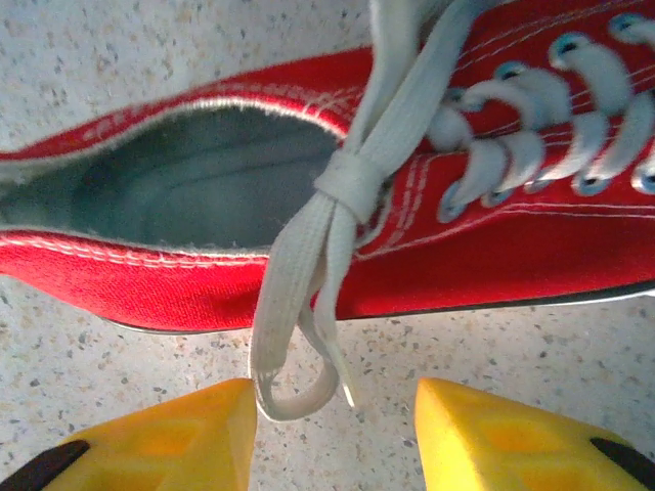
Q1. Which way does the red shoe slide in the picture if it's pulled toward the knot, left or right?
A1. left

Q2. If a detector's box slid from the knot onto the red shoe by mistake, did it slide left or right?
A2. right

